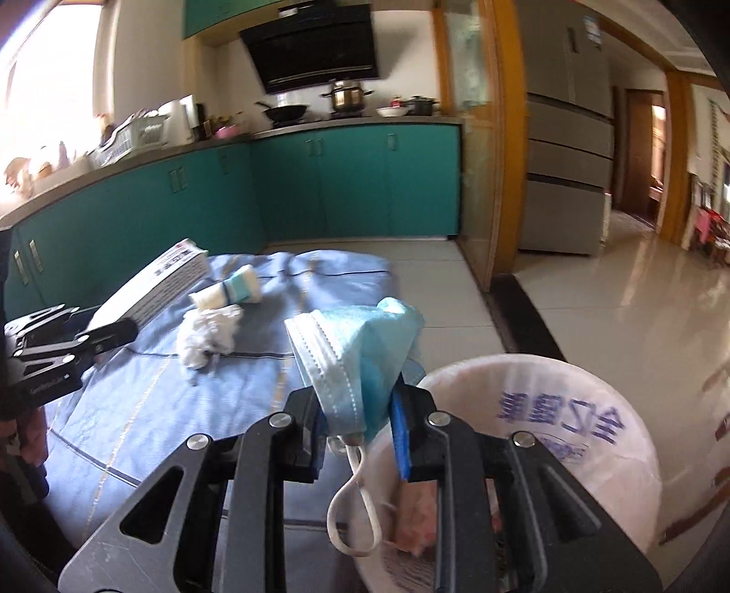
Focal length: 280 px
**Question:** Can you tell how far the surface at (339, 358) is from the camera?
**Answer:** The z-distance from the camera to the surface at (339, 358) is 91 mm.

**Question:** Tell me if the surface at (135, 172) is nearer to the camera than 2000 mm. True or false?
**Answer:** True

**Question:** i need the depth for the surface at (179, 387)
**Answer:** In camera coordinates, the surface at (179, 387) has a depth of 238 mm.

